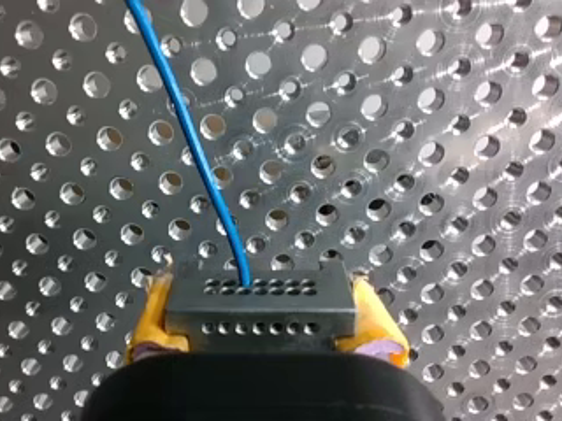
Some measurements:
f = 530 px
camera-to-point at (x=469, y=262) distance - 22 cm
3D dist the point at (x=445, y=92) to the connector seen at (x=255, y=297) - 12 cm
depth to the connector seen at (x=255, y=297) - 12 cm
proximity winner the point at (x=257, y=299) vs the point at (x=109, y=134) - The point at (x=257, y=299)
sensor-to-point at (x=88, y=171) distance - 21 cm
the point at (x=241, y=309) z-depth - 11 cm
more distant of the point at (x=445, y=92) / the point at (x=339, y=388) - The point at (x=445, y=92)
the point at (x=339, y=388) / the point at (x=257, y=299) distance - 4 cm
